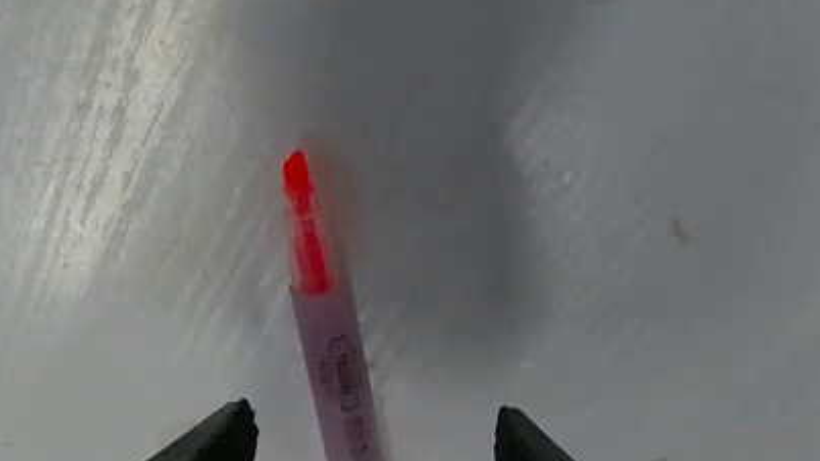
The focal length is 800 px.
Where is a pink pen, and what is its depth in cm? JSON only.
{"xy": [339, 421], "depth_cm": 17.5}
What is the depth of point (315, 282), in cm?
15.7
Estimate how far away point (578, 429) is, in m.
0.182
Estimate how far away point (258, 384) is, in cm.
17.2
